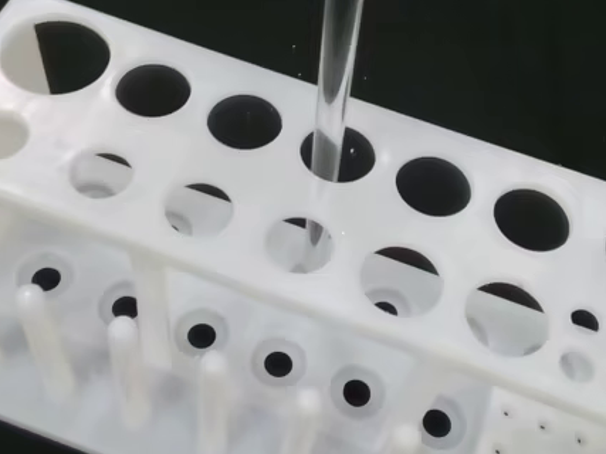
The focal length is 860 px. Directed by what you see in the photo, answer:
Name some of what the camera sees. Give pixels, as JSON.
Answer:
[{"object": "clear glass rod", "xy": [344, 21]}]

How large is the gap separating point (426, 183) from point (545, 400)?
0.481ft

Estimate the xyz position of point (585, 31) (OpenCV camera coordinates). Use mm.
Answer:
(131, -91, 400)

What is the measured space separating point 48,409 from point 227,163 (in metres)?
0.108

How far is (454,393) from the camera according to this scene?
29.4 centimetres

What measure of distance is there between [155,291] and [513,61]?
0.217 metres

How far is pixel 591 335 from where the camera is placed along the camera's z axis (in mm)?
221

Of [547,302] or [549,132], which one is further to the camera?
[549,132]

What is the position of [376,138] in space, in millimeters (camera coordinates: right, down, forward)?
(21, -26, 247)

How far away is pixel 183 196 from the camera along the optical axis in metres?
0.326

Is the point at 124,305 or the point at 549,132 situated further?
the point at 549,132

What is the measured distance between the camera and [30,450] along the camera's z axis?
0.281 meters

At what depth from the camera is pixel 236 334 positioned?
302 mm

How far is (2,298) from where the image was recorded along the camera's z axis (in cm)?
30.1

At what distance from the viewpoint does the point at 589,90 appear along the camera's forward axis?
382 mm

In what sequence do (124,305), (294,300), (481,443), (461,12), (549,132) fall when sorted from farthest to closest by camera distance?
(461,12), (549,132), (124,305), (481,443), (294,300)

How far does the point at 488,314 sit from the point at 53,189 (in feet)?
0.529

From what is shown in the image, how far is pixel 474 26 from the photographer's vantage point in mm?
396
